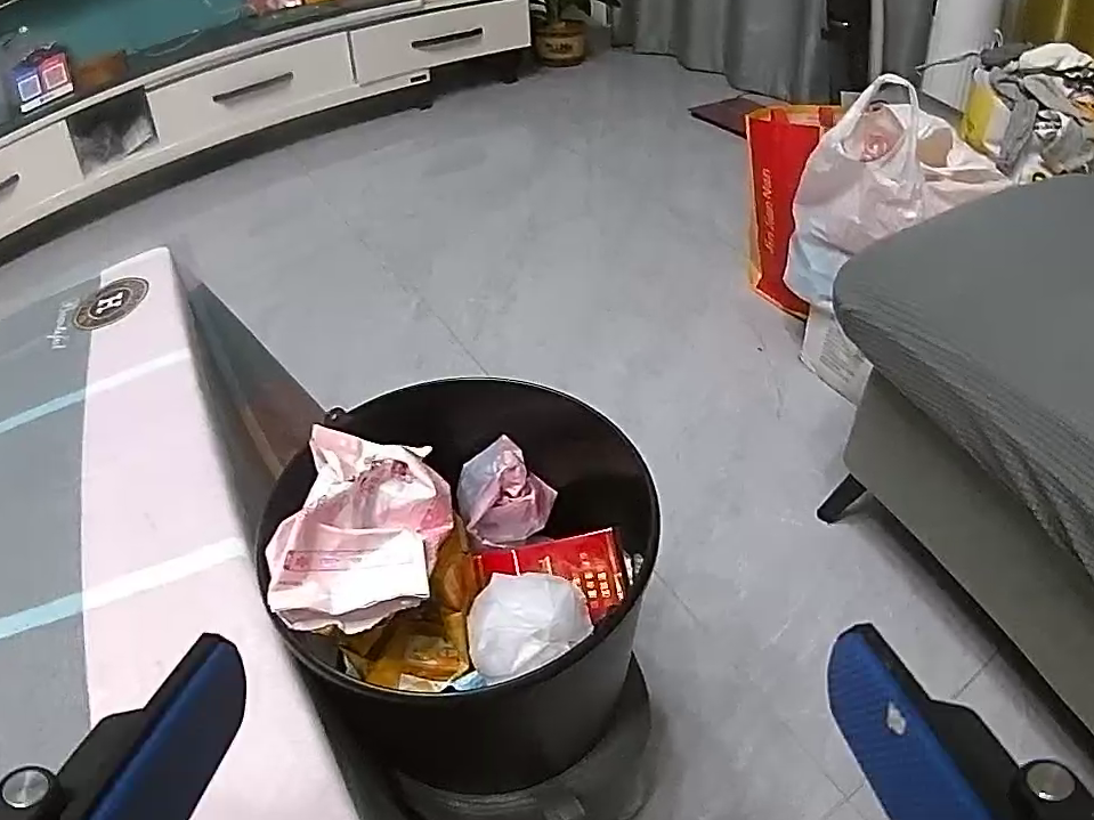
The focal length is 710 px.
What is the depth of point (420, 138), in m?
1.810
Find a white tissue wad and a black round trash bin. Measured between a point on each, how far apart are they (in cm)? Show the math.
White tissue wad: at (531, 619), depth ≈ 34.2 cm
Black round trash bin: at (505, 738), depth ≈ 34.1 cm
Offset across the image ≈ 6.6 cm
Depth offset = 34.2 − 34.1 = 0.1 cm
Straight-line distance = √(offset across the image² + depth offset²) = √(6.6² + 0.1²) = 6.6 cm
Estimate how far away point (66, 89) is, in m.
1.397
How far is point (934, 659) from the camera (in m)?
0.718
